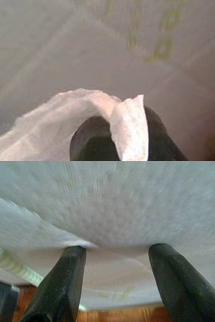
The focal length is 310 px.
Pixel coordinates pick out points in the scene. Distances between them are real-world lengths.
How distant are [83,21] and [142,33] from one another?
0.043m

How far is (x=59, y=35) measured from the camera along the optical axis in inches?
7.24

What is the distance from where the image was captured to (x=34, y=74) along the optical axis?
0.658 ft

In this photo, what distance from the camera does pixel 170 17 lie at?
202mm

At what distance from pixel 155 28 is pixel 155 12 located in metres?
0.014

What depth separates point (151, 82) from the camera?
0.253m

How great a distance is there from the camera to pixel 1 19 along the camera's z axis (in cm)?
16.6

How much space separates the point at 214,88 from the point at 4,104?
19.2cm

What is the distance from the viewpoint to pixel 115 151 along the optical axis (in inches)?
2.44

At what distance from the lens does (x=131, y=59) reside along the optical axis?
0.221 meters

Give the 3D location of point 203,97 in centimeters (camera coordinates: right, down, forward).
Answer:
(9.6, 1.8, 30.1)

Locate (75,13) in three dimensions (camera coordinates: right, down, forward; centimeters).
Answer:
(-1.8, -3.7, 17.6)

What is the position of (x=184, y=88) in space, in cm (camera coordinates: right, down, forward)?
(7.0, 0.8, 27.7)

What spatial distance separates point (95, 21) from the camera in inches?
7.27

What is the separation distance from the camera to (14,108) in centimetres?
22.0
